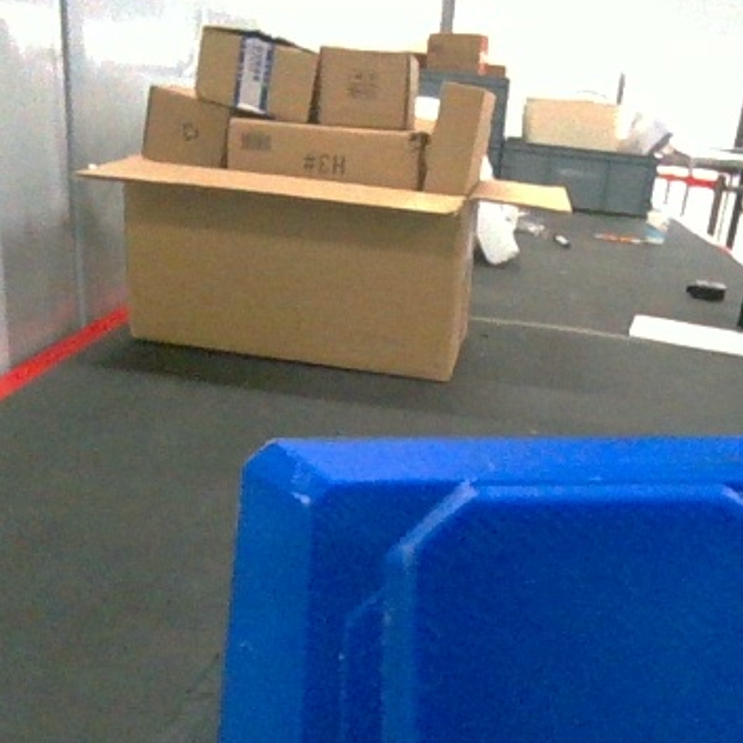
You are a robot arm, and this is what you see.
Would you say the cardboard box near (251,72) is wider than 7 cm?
yes
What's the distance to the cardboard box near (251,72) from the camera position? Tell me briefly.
Along the camera's viewing axis, the cardboard box near (251,72) is 109.1 cm out.
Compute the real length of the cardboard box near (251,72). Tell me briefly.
The true length of the cardboard box near (251,72), not its pixel size, is 15.2 cm.
